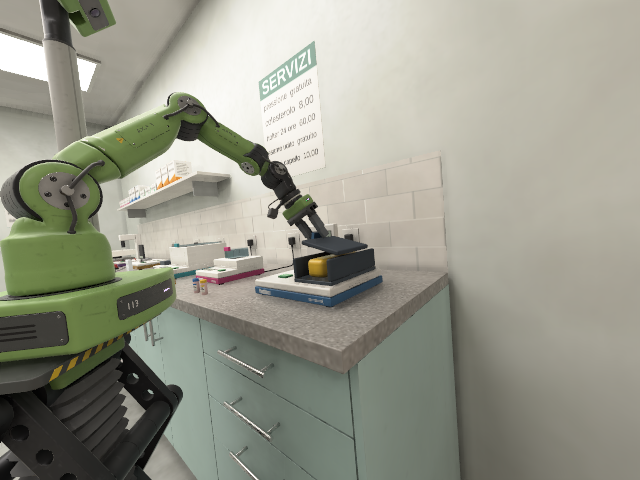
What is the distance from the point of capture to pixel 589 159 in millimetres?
622

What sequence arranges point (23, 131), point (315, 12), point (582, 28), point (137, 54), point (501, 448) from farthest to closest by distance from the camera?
point (23, 131) → point (137, 54) → point (315, 12) → point (501, 448) → point (582, 28)

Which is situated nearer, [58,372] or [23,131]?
[58,372]

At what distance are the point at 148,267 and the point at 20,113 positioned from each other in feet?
9.43

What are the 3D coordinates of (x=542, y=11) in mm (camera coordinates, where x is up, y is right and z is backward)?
(588, 573, -649)

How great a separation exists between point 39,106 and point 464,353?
4.50 metres

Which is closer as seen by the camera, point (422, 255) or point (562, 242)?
point (562, 242)

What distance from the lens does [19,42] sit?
1890 millimetres

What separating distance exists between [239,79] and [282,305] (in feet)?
4.82

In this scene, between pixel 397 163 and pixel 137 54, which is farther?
pixel 137 54

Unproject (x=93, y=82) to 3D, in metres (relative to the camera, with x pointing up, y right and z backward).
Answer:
(1.520, -2.186, -2.433)

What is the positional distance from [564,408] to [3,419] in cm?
117.5

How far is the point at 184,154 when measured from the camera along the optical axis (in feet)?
6.89

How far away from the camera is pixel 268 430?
1.869 feet

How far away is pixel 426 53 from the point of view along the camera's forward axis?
2.740ft

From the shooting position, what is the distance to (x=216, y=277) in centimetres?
97.9

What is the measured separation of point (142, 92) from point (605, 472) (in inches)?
151.99

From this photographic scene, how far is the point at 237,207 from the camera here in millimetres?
1657

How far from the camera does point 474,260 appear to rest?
80.5 centimetres

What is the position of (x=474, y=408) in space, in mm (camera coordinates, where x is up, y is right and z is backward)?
(-567, 520, -849)

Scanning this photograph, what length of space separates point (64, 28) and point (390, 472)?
1.16m

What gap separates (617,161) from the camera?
59.3 centimetres

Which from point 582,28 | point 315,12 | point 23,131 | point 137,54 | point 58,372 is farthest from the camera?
point 23,131
